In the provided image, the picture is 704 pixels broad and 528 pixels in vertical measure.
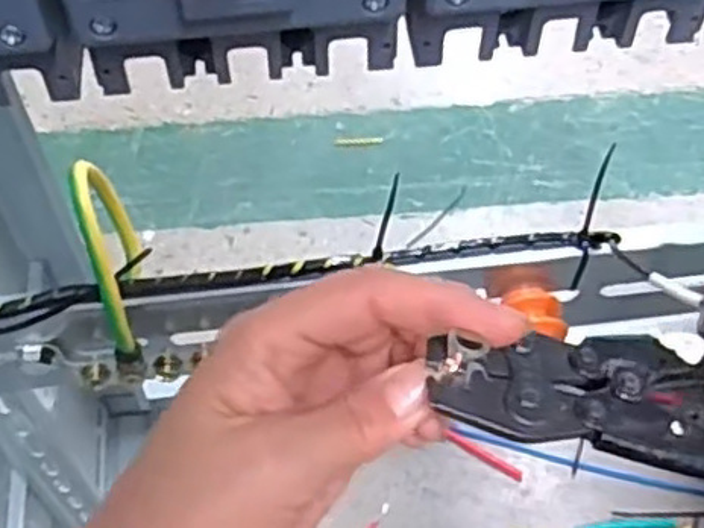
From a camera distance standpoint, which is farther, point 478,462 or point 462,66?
point 462,66

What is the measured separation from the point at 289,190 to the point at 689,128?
17.86 inches

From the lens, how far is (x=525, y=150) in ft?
3.413

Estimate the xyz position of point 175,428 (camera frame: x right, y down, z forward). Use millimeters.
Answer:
(-52, 49, 279)

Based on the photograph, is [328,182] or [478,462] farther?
[328,182]

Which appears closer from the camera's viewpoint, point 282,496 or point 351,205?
point 282,496

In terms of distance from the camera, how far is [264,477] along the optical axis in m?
0.259

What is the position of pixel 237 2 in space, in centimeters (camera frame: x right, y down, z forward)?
(-2.4, -5.6, 20.1)

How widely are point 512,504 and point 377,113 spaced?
0.474 meters

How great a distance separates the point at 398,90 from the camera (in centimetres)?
108.4

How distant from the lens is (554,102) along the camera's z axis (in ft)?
3.548

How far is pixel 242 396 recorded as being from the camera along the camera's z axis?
274mm

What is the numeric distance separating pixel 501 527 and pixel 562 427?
22.37 inches

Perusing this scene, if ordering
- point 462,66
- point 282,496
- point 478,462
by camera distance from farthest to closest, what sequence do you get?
point 462,66 → point 478,462 → point 282,496

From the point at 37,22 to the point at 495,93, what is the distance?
0.925 metres

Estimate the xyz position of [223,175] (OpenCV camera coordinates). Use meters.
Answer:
(-0.140, -0.097, 1.032)

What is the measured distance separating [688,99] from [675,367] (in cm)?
85.7

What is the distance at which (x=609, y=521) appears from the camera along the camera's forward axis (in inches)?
32.22

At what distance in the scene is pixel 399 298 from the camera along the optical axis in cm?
27.1

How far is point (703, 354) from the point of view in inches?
11.87

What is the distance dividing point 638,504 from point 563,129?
16.97 inches

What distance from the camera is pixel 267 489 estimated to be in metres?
0.260

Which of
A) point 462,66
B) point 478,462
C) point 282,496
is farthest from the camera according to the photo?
point 462,66
